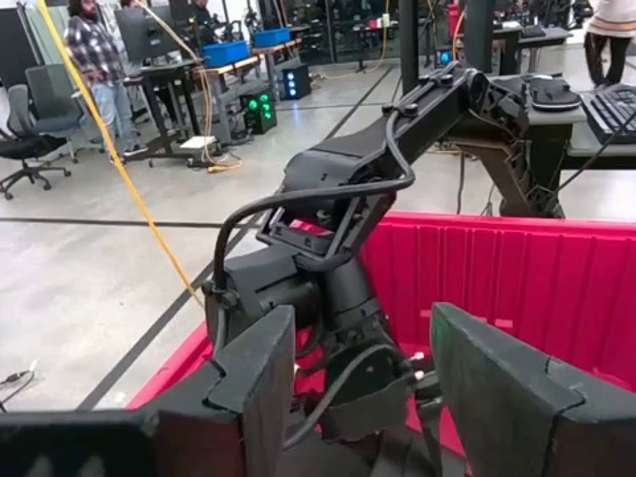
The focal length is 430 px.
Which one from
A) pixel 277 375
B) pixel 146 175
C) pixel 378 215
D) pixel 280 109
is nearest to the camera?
pixel 277 375

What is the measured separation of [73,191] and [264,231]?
14.776ft

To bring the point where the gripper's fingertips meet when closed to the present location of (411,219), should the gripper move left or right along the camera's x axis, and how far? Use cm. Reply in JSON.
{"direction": "right", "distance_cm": 10.1}

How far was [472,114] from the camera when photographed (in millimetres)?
417

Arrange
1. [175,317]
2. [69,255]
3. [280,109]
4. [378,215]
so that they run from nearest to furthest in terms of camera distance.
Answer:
[378,215]
[175,317]
[69,255]
[280,109]

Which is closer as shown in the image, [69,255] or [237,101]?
[69,255]

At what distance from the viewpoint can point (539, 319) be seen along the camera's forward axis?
52.1 cm

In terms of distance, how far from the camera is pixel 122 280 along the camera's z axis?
261.8 centimetres

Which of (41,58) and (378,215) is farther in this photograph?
(41,58)

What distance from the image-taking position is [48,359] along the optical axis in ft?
6.72

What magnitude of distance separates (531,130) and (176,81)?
4118 millimetres

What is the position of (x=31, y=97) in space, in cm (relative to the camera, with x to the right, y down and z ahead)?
(-292.8, -143.9, 437.2)

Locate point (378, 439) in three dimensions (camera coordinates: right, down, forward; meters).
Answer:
(0.050, 0.168, 0.354)

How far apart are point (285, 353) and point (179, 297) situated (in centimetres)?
244.4

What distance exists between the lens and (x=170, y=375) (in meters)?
0.35

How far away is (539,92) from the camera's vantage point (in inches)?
43.56

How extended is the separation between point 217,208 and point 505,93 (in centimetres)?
314.6

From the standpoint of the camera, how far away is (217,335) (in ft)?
0.92

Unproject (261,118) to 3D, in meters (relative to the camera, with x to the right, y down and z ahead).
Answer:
(-0.688, -1.462, 5.256)

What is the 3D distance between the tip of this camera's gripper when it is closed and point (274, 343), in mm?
35

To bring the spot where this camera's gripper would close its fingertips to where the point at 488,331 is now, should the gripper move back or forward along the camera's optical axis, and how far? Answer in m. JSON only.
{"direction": "back", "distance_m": 0.023}

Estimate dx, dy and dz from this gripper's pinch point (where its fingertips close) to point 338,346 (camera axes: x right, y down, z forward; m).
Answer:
(0.004, 0.059, 0.205)

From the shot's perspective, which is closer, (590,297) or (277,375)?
(277,375)

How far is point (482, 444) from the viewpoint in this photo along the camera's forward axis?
7.8 cm

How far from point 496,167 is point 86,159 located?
18.066 feet

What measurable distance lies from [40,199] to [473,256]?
15.021 ft

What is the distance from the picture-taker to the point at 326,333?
1.046 ft
